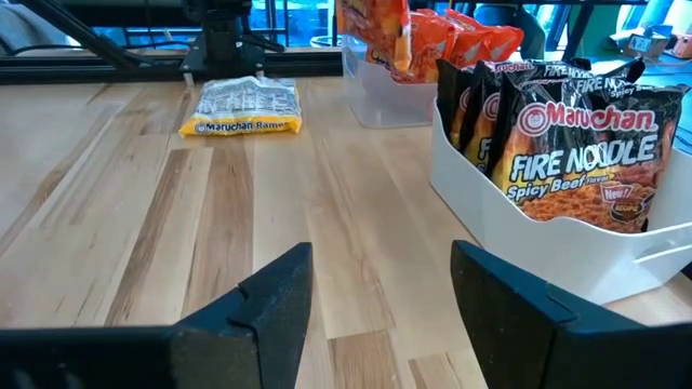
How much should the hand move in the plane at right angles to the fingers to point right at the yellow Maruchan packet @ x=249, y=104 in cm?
13.3 cm left, then 1.1 cm up
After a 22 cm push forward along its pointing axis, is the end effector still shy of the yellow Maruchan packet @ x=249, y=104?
yes
